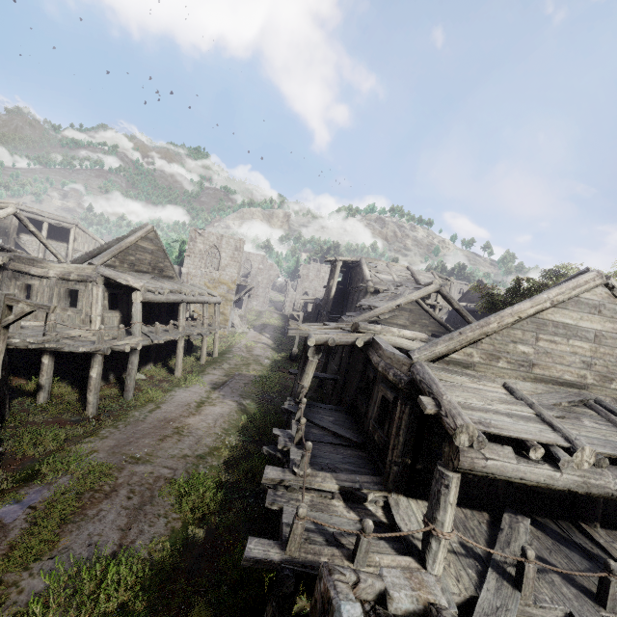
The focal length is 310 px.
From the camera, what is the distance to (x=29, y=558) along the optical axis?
589 cm

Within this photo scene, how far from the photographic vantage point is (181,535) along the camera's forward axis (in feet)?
23.9

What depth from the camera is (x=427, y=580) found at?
3.55 metres

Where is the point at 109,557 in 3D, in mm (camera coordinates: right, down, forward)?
(-3771, 4721, 5844)

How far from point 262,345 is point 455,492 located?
29.4 metres

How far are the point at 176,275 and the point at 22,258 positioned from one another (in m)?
8.79

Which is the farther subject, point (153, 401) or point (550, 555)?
point (153, 401)

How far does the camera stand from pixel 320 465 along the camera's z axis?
800cm

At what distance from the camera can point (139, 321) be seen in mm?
14812

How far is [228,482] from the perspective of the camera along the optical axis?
966 centimetres

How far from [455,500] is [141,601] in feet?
19.6

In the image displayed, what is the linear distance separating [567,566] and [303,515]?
18.2 feet

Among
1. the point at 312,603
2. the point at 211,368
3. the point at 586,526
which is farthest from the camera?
the point at 211,368

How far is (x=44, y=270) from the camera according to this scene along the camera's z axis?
49.3 ft

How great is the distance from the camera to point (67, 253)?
109 feet

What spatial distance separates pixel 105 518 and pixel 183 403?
761cm

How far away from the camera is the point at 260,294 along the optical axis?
59969mm

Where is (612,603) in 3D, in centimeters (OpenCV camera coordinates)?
(520, 503, 527)

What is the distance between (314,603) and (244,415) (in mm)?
11276

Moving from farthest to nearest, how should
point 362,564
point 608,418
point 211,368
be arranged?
point 211,368
point 608,418
point 362,564

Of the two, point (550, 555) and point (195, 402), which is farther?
point (195, 402)

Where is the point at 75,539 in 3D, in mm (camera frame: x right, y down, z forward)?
(-4950, 4909, 6559)

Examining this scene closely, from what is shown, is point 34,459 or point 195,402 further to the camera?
point 195,402
